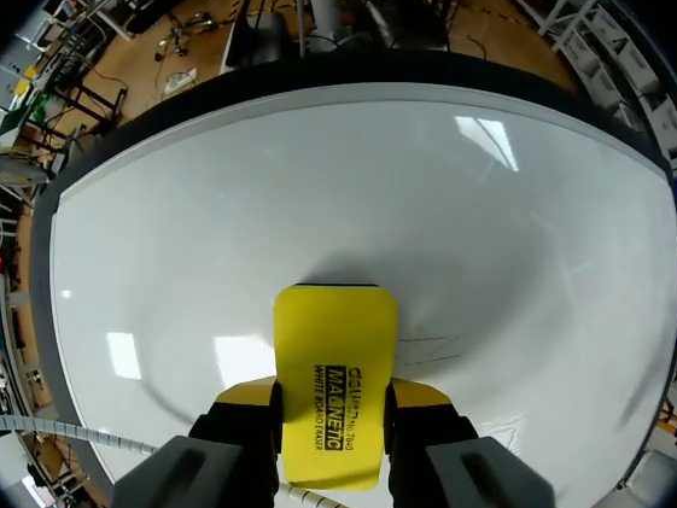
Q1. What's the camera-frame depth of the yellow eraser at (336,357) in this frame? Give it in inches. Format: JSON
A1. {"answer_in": 3.5}

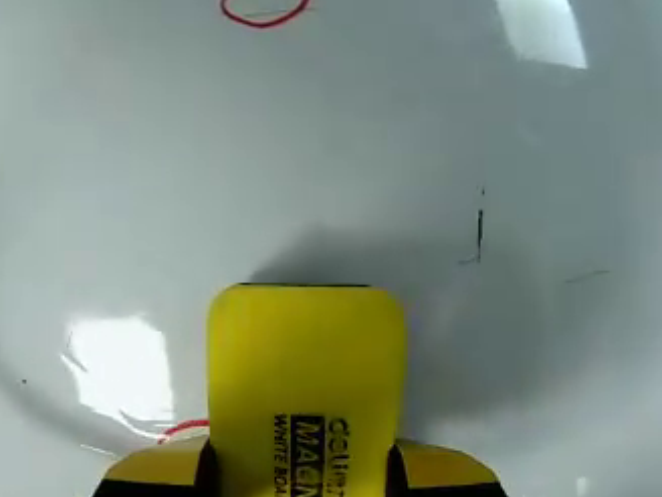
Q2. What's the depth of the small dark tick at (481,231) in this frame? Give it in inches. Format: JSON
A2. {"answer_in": 5.4}

